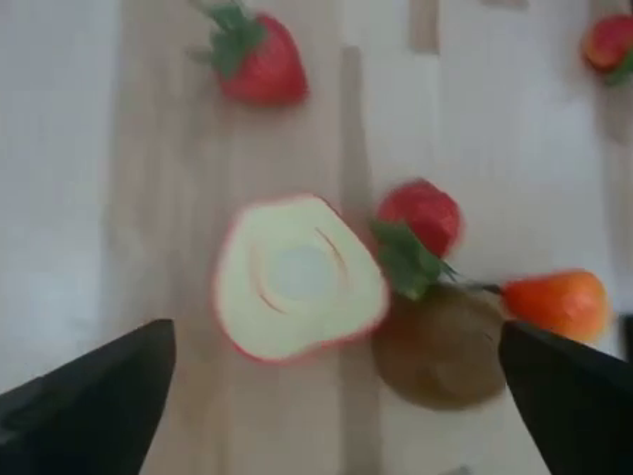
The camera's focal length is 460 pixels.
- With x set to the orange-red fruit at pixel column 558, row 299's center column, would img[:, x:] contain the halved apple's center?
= no
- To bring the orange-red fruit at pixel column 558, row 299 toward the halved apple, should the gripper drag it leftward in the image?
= yes
